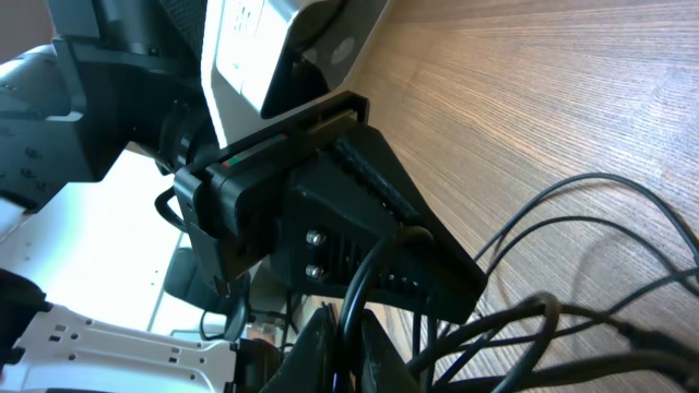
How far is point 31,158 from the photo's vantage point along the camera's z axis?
170 millimetres

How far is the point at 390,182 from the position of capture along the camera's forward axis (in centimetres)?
13.4

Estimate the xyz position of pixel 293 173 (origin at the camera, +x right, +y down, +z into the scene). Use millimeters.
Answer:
(-18, -8, 124)

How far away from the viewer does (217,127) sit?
0.427 ft

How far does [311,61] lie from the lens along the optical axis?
0.342ft

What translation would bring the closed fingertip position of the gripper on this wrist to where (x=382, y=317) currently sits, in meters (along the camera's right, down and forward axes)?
(0.047, 0.120, 0.355)

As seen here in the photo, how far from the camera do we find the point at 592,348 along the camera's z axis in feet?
0.761

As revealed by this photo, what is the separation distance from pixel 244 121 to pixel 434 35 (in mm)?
517

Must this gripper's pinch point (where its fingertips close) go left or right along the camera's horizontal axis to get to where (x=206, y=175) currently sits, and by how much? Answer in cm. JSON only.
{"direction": "left", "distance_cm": 4.6}

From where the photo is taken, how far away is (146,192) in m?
2.603

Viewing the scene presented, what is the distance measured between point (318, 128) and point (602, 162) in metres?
0.235

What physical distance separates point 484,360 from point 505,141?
0.684 ft

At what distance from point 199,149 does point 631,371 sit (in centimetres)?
27.4

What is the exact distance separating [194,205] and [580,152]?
0.292 m

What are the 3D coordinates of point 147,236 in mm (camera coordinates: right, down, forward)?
(-1476, 304, 2627)

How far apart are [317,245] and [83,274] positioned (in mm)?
3114

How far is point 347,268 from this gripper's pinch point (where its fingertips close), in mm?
48

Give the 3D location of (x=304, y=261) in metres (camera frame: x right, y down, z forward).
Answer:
(-0.017, 0.027, 0.145)

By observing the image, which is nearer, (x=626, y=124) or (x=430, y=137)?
(x=626, y=124)

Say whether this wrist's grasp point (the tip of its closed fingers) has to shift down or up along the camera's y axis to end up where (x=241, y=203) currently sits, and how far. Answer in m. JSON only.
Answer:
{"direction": "up", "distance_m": 0.032}

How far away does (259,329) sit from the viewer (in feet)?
8.570

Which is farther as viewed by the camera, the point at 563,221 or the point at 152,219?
the point at 152,219

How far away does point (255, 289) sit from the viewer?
8.514ft

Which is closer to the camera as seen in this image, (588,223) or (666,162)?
(666,162)

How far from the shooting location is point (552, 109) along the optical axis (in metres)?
0.319

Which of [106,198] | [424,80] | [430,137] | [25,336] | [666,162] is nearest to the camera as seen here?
[666,162]

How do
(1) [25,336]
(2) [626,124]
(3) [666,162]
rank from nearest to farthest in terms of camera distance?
(3) [666,162] → (2) [626,124] → (1) [25,336]
